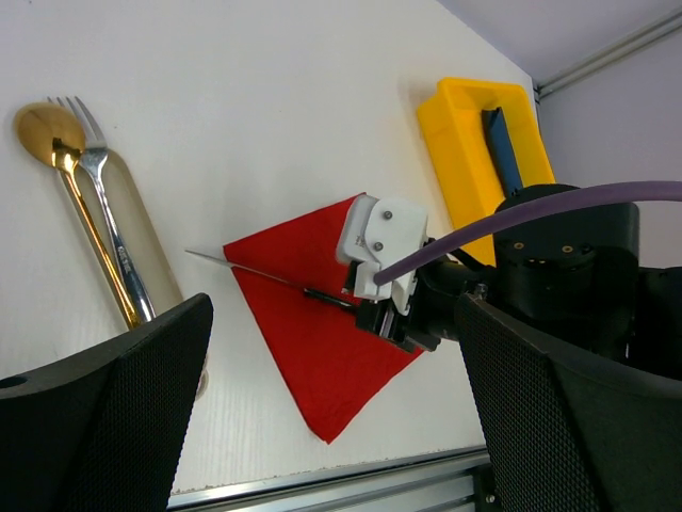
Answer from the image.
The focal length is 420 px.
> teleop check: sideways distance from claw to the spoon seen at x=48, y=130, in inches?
7.9 left
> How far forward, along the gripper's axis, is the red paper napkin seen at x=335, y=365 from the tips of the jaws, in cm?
10.3
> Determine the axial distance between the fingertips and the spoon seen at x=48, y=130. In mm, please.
175
